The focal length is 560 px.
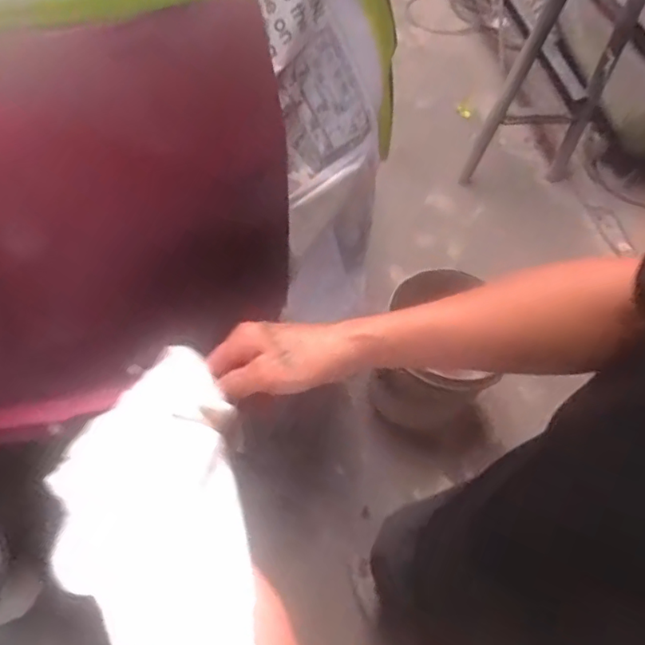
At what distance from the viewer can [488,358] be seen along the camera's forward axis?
0.466 metres

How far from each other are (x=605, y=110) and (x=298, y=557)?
5.162 feet

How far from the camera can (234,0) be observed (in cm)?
45.3

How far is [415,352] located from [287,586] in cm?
114.4

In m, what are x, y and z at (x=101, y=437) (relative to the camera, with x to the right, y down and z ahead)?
(-0.147, 0.077, 0.367)

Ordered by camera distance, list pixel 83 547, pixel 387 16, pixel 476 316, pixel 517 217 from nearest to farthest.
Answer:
pixel 83 547 → pixel 476 316 → pixel 387 16 → pixel 517 217

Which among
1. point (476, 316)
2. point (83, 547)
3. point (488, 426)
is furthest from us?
point (488, 426)

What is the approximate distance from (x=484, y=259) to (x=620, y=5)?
822mm

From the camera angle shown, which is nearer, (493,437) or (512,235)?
(493,437)

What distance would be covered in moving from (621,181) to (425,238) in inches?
25.78

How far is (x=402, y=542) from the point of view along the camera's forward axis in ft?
2.871

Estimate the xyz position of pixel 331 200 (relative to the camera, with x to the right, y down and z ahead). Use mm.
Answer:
(11, -159, 722)

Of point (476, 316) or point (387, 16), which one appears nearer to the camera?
point (476, 316)

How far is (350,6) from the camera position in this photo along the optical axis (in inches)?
23.30

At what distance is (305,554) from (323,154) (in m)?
1.082

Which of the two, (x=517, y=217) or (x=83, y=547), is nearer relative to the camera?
(x=83, y=547)

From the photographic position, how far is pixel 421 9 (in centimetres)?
228.1

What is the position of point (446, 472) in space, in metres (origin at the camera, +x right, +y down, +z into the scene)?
(0.314, 0.380, 1.467)

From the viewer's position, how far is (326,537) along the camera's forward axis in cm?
145.2

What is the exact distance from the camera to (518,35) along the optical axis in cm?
198.8

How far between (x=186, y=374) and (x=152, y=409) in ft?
0.131

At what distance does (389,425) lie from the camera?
1.463 meters

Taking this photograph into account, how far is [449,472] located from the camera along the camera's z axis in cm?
146.4
